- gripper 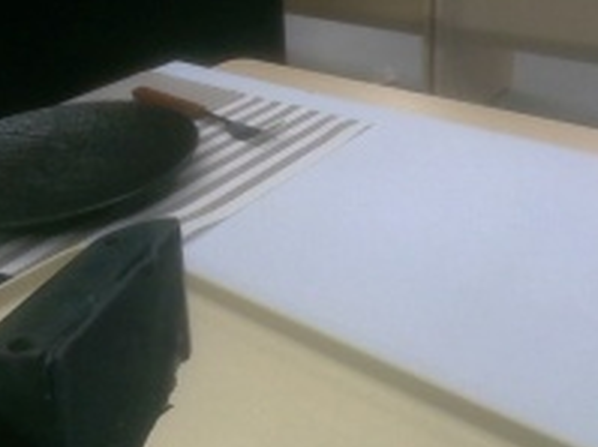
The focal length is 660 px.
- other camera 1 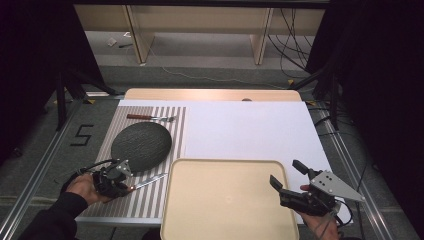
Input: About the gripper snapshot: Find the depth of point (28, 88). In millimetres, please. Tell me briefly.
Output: 830 mm.
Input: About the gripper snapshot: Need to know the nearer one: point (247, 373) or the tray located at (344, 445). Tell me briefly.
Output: I'd say the tray located at (344, 445).
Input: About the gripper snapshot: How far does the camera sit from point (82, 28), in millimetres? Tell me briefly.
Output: Point (82, 28) sits about 873 mm away.
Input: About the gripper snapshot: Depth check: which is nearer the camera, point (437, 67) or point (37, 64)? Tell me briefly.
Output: Should be point (37, 64).
